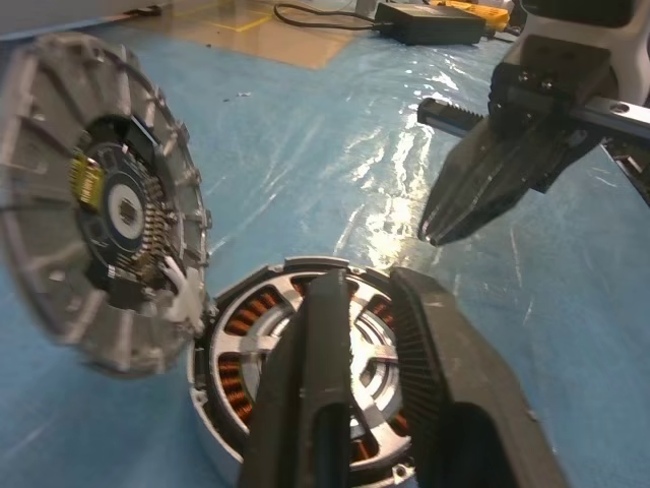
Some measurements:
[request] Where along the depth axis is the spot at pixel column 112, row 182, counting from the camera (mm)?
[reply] 110 mm
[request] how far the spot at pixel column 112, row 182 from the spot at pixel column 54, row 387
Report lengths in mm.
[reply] 92 mm
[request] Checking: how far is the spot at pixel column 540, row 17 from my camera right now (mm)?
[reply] 165 mm
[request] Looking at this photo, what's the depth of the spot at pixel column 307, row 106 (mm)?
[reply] 411 mm
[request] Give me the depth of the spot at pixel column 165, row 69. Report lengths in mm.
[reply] 432 mm
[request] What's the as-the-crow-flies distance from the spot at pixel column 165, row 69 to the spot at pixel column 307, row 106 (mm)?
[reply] 165 mm
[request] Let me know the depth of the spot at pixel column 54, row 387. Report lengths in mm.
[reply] 150 mm
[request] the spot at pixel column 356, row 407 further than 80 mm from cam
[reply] Yes
